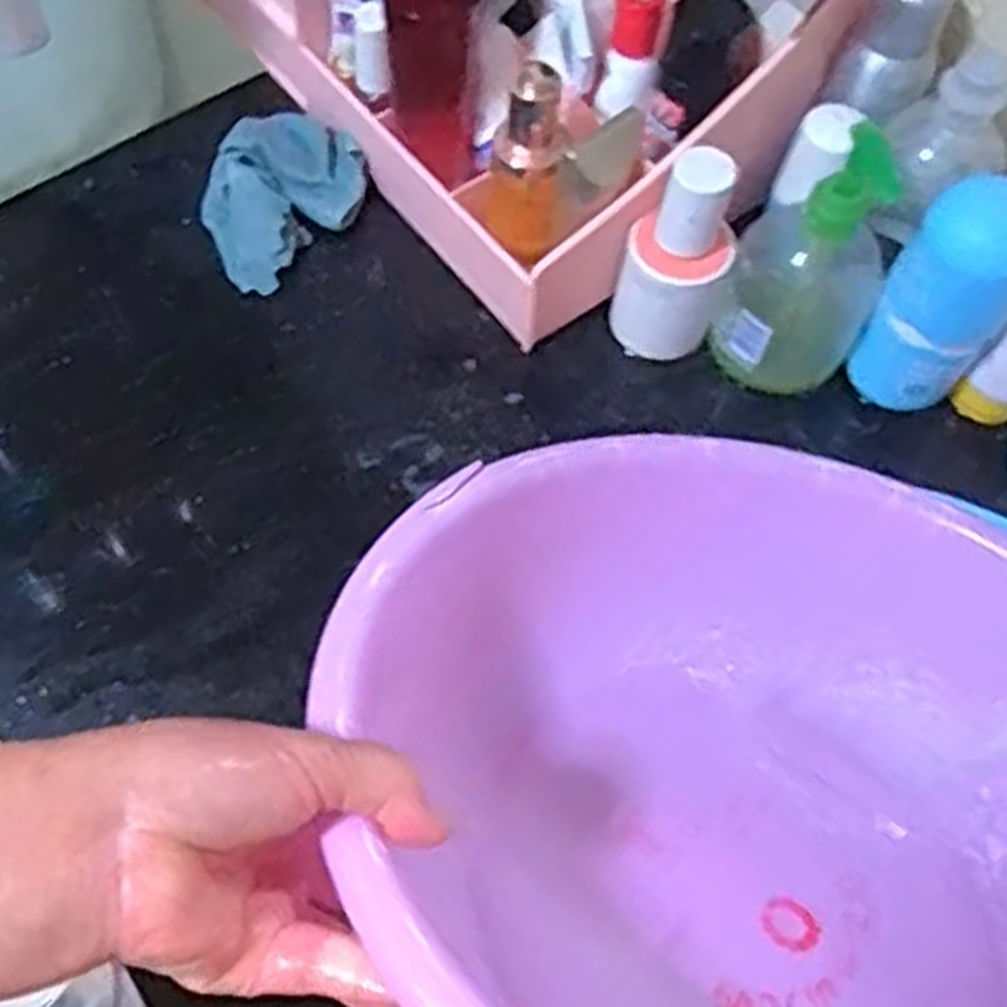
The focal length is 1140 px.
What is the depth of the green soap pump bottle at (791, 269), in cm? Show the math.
Opposite edges: (880, 128), (749, 389)
True size ≈ 14.2 cm
Size in pixels = √((880 − 749)² + (389 − 128)²) = 292 px
Depth = focal length × true size ÷ size in pixels = 1140 × 14.2 ÷ 292 = 55.4 cm
